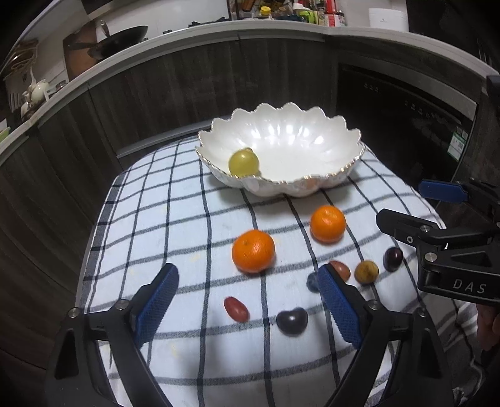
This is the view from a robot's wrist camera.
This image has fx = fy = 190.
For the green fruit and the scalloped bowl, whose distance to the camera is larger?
the green fruit

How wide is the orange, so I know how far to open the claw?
1.8 inches

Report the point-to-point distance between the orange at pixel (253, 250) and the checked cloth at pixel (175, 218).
5.7 inches

